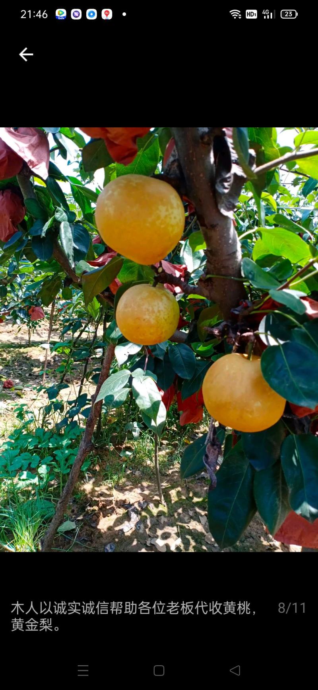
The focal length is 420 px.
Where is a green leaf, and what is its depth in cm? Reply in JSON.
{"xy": [231, 499], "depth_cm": 46.8}
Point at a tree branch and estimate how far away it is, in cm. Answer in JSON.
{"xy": [80, 454], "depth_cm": 101.1}
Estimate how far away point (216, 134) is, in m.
0.335
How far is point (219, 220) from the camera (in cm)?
35.7
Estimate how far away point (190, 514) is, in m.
1.226
